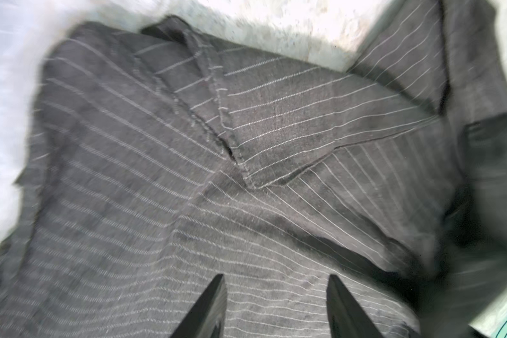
sideways move needed to align with the striped cloth located at (217,157), in cm? Positive means right.

-4.5

In the wrist cam, what up/down offset separates the end effector's pointing axis from the striped cloth located at (217,157), in cm? Count up as positive.

1.3

